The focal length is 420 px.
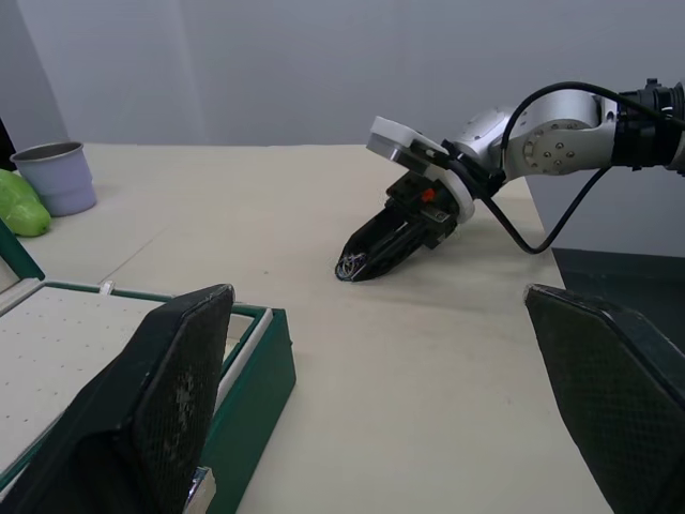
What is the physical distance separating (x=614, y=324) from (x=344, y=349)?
22.3 centimetres

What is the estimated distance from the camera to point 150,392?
0.060m

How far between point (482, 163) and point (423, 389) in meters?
0.189

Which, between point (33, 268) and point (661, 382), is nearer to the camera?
point (661, 382)

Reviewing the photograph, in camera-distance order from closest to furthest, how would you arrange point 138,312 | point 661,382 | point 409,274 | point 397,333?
point 661,382 → point 138,312 → point 397,333 → point 409,274

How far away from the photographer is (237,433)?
0.187m

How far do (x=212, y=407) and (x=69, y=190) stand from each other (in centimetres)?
52.8

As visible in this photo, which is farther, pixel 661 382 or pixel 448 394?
pixel 448 394

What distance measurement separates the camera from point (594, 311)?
0.075 metres

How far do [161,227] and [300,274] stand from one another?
19.6 cm

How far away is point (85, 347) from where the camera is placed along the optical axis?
0.213m

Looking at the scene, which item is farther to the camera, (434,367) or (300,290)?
(300,290)

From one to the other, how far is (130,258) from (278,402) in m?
0.256

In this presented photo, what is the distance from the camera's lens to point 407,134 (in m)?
0.302

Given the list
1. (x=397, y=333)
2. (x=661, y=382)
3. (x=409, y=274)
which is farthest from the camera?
(x=409, y=274)

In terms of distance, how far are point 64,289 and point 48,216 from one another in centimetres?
28.1

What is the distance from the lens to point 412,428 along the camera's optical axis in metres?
0.227

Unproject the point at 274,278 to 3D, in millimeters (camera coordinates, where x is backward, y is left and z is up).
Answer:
(-362, 58, -19)

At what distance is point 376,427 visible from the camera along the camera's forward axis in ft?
0.752

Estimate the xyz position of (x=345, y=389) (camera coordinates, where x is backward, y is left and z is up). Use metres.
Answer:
(-0.253, -0.002, -0.079)

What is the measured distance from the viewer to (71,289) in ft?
0.859

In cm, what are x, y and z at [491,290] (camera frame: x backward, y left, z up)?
(-32.5, -11.5, -2.6)

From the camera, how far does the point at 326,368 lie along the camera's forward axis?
269mm
